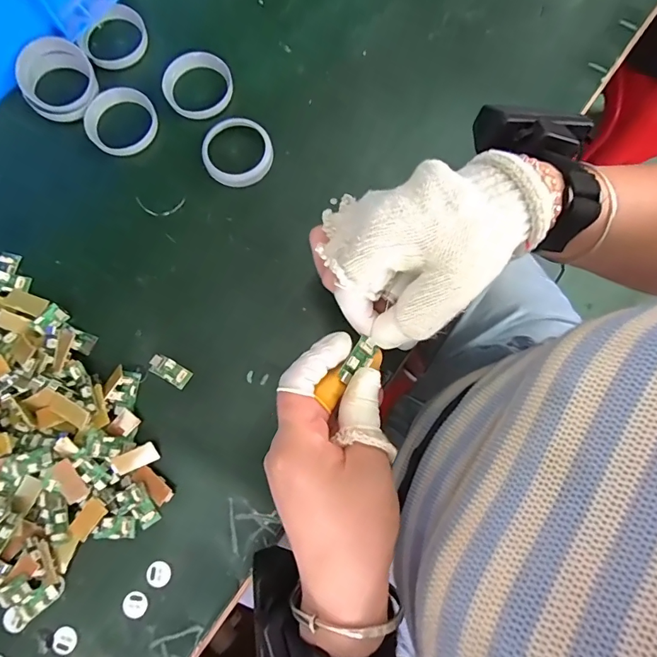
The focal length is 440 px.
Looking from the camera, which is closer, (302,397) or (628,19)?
(302,397)

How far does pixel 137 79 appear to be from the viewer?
1.284ft

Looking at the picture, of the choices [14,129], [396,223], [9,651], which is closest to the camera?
[396,223]

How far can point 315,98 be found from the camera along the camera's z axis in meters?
0.386

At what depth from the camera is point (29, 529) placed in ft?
1.036

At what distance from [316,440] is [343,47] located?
360 mm

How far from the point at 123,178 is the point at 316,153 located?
0.548ft

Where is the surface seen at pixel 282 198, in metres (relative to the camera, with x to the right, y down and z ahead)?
(-0.039, -0.110, 0.370)

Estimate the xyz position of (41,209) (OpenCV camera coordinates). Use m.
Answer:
(-0.244, -0.101, 0.370)

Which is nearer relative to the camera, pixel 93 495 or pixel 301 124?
pixel 93 495

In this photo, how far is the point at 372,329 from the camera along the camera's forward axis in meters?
0.261

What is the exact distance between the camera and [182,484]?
323mm

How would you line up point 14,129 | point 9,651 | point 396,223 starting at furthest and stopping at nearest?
point 14,129
point 9,651
point 396,223

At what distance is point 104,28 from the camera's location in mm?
405

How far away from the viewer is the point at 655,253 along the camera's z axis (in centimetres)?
29.7

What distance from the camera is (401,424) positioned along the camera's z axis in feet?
1.437

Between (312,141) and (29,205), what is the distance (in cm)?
24.8

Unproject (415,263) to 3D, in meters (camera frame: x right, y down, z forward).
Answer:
(0.048, -0.036, 0.241)

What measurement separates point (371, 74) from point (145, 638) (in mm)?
485

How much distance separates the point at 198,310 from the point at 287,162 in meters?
0.148

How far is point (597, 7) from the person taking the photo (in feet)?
1.318

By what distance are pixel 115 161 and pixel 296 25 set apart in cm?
20.8

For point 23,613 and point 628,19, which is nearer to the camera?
point 23,613
